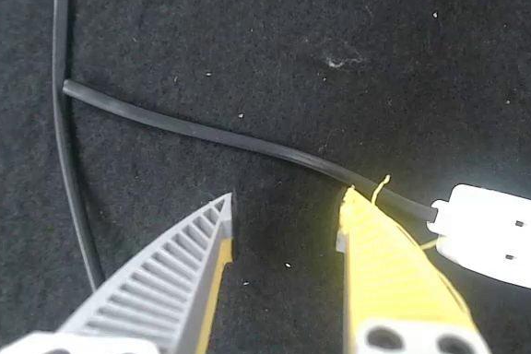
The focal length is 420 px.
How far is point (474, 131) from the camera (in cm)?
15.9
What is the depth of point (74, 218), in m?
0.137
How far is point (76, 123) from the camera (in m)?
0.139
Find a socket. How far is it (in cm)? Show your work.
Position in the image: (511, 241)
Edges: (497, 279), (520, 197)
Apparent size = sqrt((520 - 497)**2 + (279 - 197)**2) = 85 px
True size ~ 2.9 cm
Distance from the camera = focal length * true size / apparent size = 420 * 2.9 / 85 = 14.3 cm
